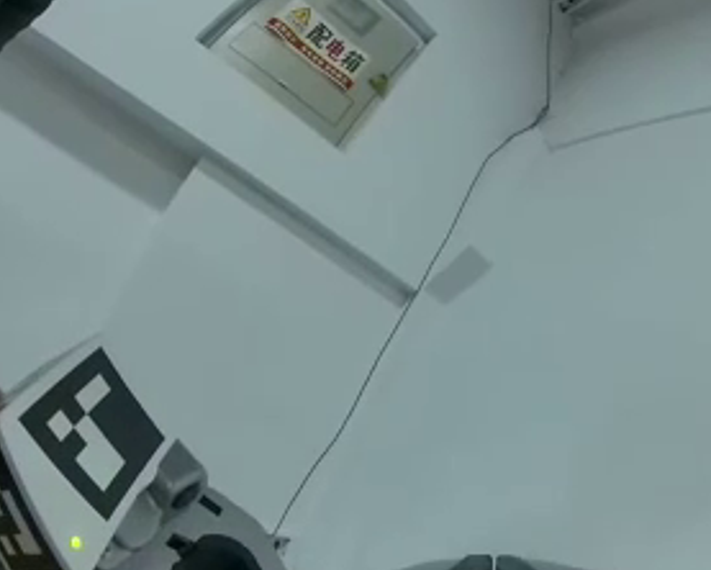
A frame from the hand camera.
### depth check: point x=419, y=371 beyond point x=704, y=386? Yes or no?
yes

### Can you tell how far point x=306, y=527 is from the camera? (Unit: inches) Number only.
39.4

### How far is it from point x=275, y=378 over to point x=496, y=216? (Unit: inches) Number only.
31.1

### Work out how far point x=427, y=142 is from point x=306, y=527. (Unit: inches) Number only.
45.9

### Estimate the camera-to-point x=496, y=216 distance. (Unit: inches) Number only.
45.4

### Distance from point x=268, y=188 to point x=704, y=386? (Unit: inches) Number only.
39.5

